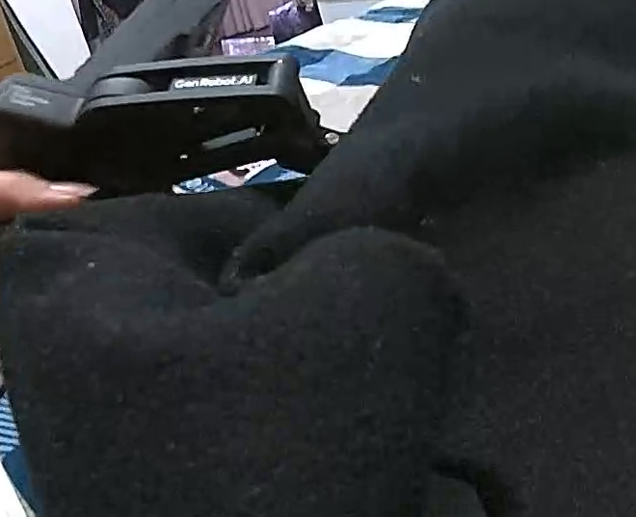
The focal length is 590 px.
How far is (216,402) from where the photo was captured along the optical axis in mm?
76

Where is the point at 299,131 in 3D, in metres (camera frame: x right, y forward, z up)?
(-0.006, 0.187, 0.040)

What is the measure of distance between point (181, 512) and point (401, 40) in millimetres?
1017

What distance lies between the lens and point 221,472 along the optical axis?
0.235ft

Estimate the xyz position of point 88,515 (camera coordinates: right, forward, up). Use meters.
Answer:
(-0.030, 0.067, -0.033)

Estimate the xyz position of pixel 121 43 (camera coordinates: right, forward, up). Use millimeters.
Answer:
(-70, 197, 78)

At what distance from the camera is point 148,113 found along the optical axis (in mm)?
178

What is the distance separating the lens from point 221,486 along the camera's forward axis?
71 millimetres

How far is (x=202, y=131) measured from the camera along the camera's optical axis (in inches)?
7.34

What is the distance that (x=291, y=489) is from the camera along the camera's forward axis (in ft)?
0.236

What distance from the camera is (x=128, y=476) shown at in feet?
0.230

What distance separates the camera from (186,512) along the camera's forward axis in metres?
0.069

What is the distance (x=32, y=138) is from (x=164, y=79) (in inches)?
1.88

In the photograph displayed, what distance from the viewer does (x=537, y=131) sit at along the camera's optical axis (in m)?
0.144
